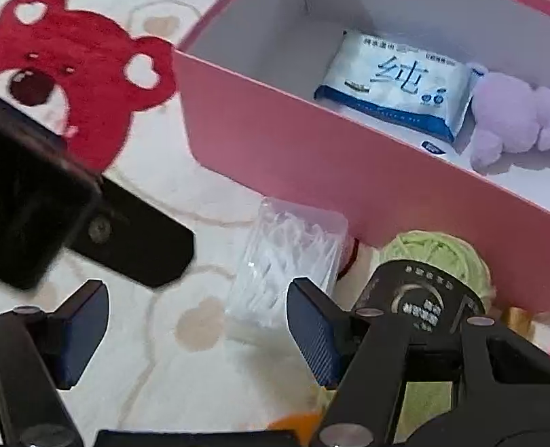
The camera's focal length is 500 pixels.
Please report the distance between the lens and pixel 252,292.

Depth: 11.5 inches.

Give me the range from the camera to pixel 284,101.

It's 10.3 inches away.

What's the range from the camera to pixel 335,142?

That's 10.6 inches.

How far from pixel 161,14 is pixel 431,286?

Best guess: 13.9 inches.

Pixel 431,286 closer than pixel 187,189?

yes

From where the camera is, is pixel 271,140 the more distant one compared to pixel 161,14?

no

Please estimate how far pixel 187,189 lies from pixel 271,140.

Close to 3.4 inches.

